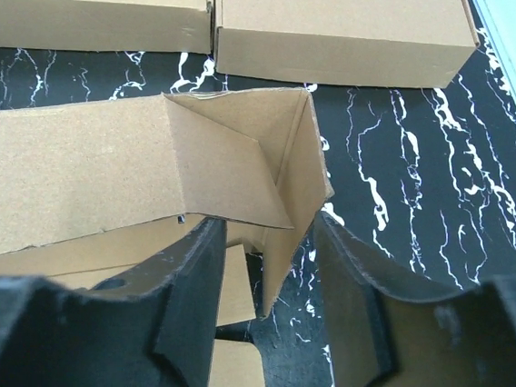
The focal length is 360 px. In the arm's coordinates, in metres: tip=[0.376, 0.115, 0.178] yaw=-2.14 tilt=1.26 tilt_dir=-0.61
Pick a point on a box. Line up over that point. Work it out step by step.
Box: at (353, 18)
Going straight down, the gripper lands at: (245, 267)
Error right in the image ≈ 0.093 m
Error up in the image ≈ 0.223 m
Image right, in the arm's axes = (cos(yaw), sin(yaw)) = (cos(-2.14), sin(-2.14)) = (-0.539, -0.842)
Image up, in the arm's axes = (-sin(yaw), cos(yaw)) = (0.842, -0.539)
Move = error right · image right + error up · image up = 0.093 · (-0.539, -0.842) + 0.223 · (0.842, -0.539) = (0.138, -0.199) m
Target = tip + move = (0.376, 0.115) + (0.138, -0.199) = (0.514, -0.084) m
Distance to move = √(0.138² + (-0.199)²) = 0.242 m
Already lined up (within 0.02 m)? 0.242 ≥ 0.02, so no
